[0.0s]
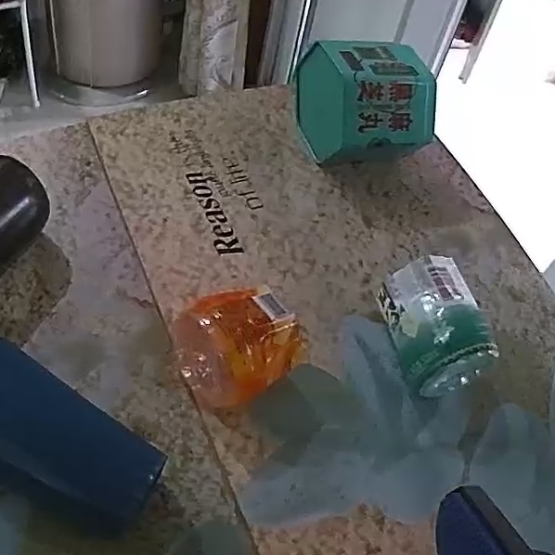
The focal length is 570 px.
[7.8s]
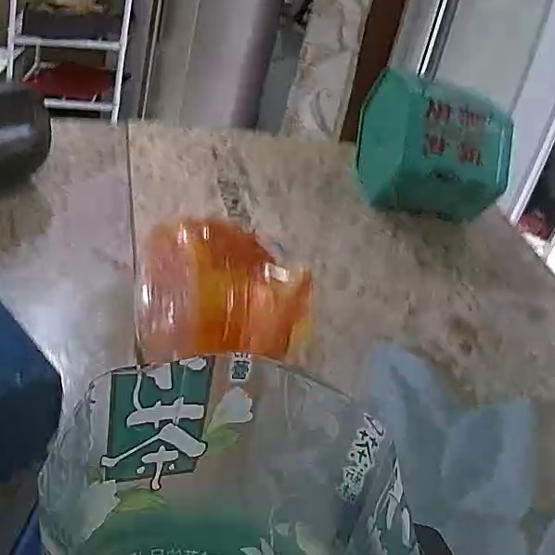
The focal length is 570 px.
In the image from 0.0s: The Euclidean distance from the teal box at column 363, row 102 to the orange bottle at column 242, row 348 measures 232 mm.
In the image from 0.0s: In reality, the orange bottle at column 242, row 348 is 74 mm wide.
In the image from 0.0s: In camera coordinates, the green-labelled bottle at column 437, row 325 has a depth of 334 mm.
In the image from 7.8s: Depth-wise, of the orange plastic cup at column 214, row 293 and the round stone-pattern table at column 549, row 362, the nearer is the orange plastic cup.
